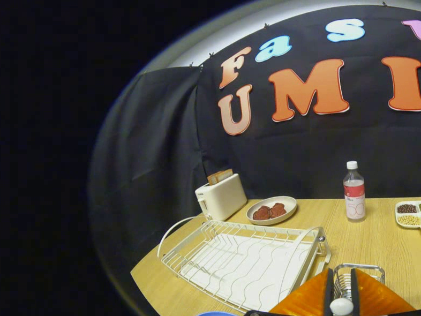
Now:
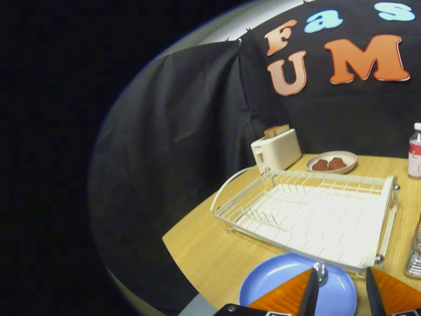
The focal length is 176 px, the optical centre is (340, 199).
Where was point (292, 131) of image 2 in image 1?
[235, 176]
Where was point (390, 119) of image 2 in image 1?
[329, 156]
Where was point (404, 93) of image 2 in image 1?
[344, 126]
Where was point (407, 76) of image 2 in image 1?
[346, 107]
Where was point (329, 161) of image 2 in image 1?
[270, 207]
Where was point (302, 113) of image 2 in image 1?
[247, 155]
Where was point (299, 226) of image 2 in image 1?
[230, 278]
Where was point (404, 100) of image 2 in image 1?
[344, 133]
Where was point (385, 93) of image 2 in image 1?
[325, 128]
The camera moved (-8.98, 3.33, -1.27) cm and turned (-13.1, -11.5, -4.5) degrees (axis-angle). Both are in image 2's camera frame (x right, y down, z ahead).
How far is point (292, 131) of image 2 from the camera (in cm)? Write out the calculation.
Same point in image 1: (235, 176)
Lens distortion: too large to triangulate
Depth ≈ 66.1 cm
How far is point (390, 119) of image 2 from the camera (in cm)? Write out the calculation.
Same point in image 1: (329, 156)
Lens distortion: too large to triangulate
Depth ≈ 61.0 cm
